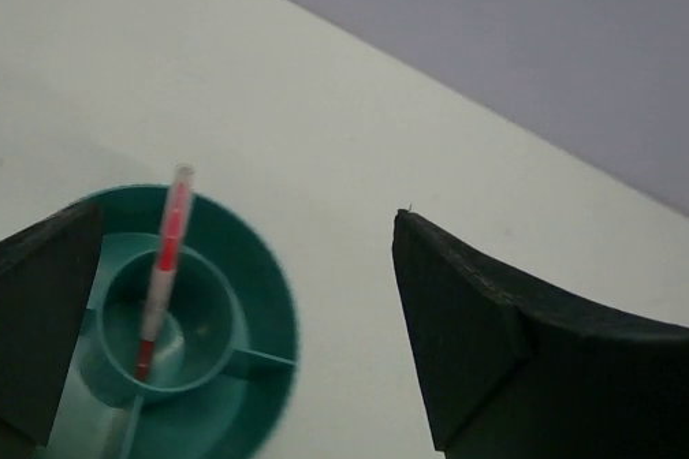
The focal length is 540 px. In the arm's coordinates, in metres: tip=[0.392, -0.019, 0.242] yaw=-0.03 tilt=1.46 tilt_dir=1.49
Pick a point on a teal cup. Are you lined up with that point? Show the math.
Teal cup: pixel (268, 310)
Going straight down, the gripper lands at: (134, 335)
Error right in the picture ≈ 0.073 m
Error up in the picture ≈ 0.023 m
Picture right, in the arm's axes = (cos(yaw), sin(yaw)) = (cos(-0.03), sin(-0.03)) = (1.000, -0.030)
Picture up, in the arm's axes = (-sin(yaw), cos(yaw)) = (0.030, 1.000)
Move = error right × picture right + error up × picture up = 0.073 × (1.000, -0.030) + 0.023 × (0.030, 1.000) = (0.074, 0.021) m
New position = tip + move = (0.392, -0.019) + (0.074, 0.021) = (0.466, 0.002) m
Length of the move = √(0.074² + 0.021²) = 0.077 m
Lined up (within 0.02 m)? 0.077 ≥ 0.02, so no
